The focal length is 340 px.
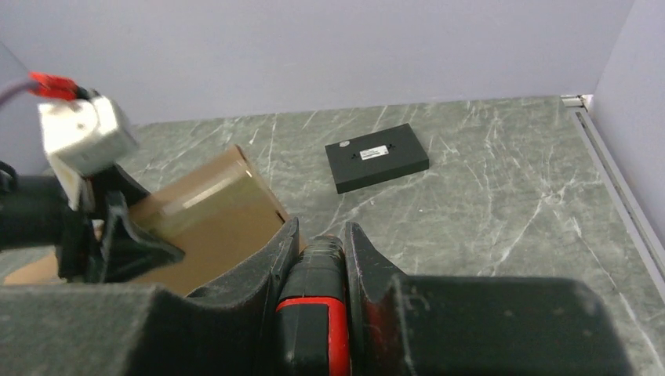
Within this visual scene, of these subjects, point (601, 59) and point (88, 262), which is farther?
point (601, 59)

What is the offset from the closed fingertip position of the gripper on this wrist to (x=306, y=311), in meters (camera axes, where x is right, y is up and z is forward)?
(-0.001, -0.009, -0.074)

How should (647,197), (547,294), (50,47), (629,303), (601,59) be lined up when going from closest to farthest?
(547,294), (629,303), (647,197), (601,59), (50,47)

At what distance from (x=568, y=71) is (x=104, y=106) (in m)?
0.70

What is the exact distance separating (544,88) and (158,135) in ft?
2.69

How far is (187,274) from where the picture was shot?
0.35 meters

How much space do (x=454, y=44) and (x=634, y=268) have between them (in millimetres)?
427

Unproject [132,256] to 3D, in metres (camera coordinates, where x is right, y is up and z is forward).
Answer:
(-0.180, -0.061, 0.294)

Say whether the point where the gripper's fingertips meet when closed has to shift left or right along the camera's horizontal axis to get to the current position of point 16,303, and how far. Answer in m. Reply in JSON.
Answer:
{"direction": "left", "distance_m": 0.026}

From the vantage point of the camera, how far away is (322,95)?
71.3cm

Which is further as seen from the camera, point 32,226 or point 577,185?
point 577,185

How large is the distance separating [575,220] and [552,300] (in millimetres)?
529

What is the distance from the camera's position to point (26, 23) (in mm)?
679

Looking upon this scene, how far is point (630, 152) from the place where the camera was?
0.53 metres

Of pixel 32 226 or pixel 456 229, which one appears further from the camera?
pixel 456 229

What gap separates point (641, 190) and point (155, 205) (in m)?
0.65

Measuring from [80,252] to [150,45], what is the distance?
1.834 ft

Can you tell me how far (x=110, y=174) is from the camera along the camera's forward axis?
0.995 ft

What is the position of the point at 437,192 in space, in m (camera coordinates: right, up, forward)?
(0.155, -0.009, 0.537)

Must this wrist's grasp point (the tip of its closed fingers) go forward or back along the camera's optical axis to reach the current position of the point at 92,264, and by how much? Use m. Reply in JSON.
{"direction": "forward", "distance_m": 0.118}

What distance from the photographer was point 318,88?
701 millimetres

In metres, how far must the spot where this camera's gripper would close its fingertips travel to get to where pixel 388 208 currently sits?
0.39

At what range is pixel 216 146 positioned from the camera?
71.7 cm

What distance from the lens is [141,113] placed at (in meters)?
0.82

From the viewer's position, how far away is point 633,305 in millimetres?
384

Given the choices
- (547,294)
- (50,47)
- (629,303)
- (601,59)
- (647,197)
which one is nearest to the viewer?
(547,294)

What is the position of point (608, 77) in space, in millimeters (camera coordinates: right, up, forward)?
(467, 189, 581)
